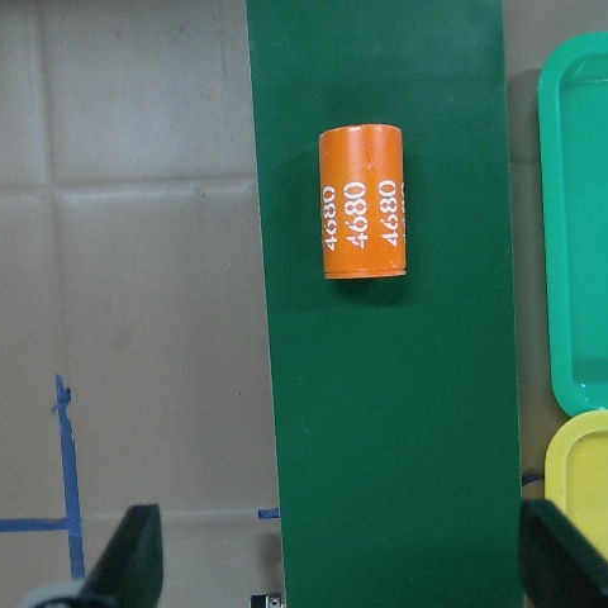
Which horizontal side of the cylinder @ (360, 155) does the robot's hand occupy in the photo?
Left
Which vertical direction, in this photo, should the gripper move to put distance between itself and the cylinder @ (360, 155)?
Down
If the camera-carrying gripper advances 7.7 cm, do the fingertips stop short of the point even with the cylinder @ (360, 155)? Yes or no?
Yes
